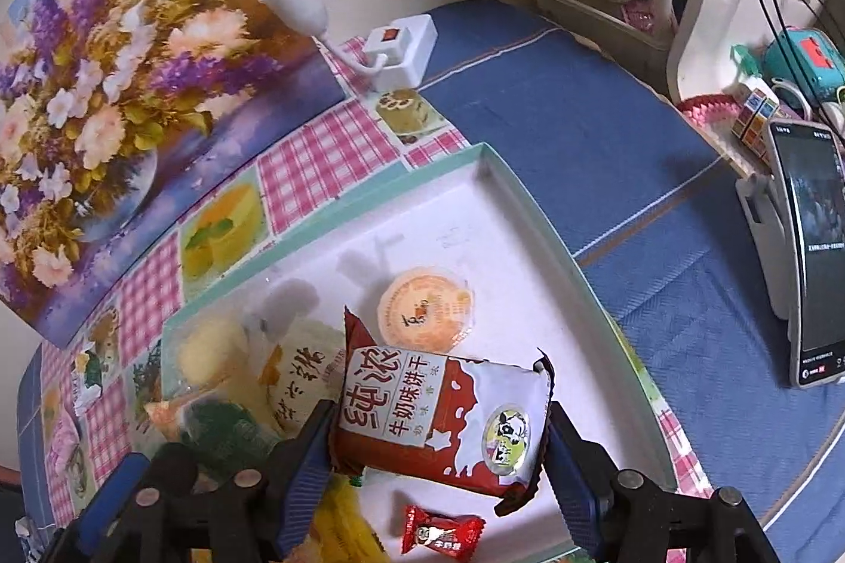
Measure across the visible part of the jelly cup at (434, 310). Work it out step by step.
Physical size ≈ 4.9 cm
Opposite edges: (380, 301), (472, 317)
Size in pixels = √((472 - 380)² + (317 - 301)²) = 93 px
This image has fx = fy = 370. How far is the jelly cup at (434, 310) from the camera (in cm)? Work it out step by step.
Distance from the camera = focal length · physical size / size in pixels = 370 · 4.9 / 93 = 19.5 cm
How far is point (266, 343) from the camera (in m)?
0.242
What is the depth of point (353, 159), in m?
0.294
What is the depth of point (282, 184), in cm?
31.0
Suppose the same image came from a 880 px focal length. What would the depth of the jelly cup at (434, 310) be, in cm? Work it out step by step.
Distance from the camera = focal length · physical size / size in pixels = 880 · 4.9 / 93 = 46.4 cm
